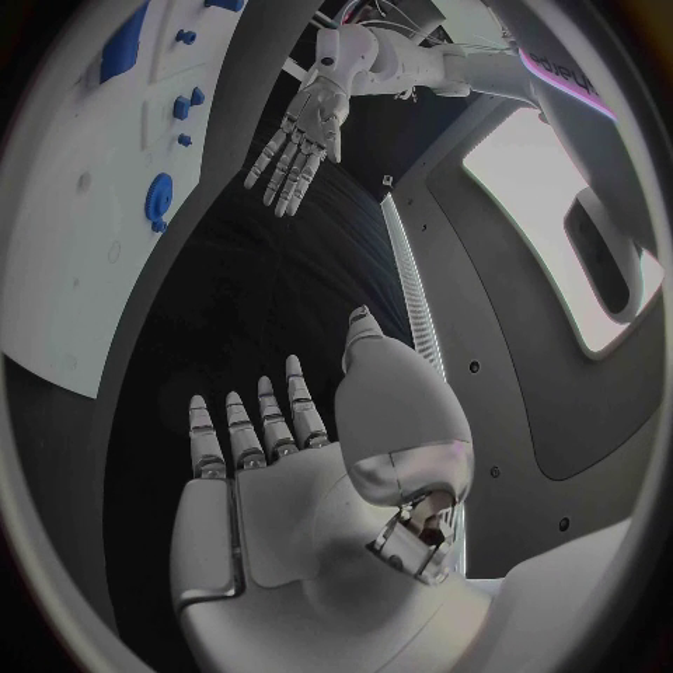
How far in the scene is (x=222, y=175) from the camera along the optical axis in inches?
17.03

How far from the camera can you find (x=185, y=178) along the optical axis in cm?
24.4
